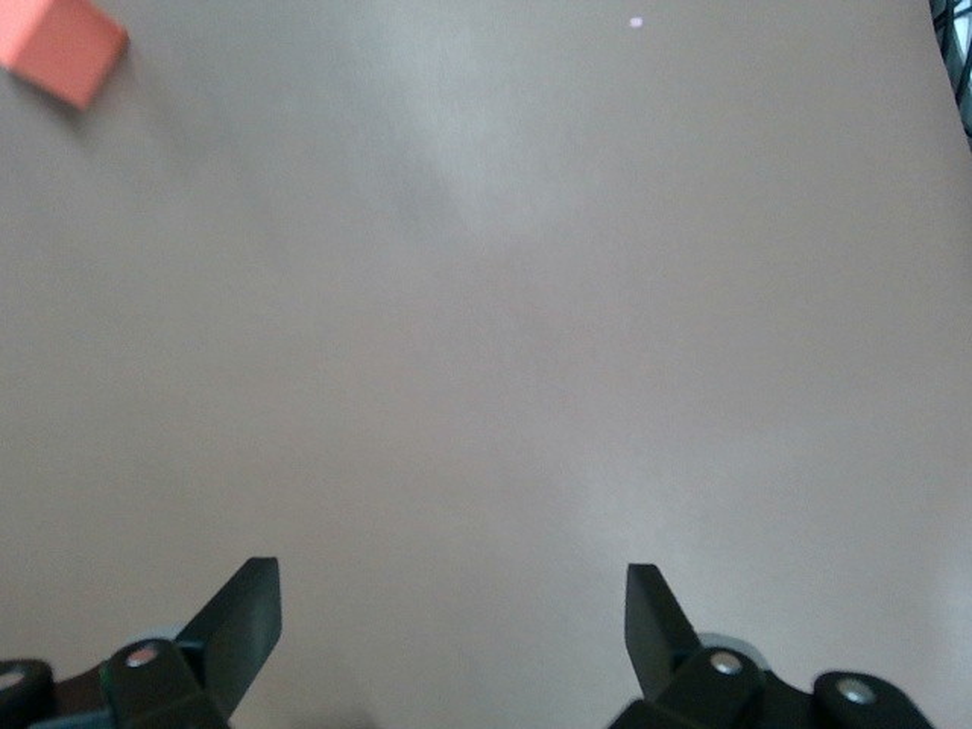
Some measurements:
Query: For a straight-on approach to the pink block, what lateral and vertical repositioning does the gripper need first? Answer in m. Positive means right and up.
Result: -0.252, 0.243
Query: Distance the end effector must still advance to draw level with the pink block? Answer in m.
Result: 0.215
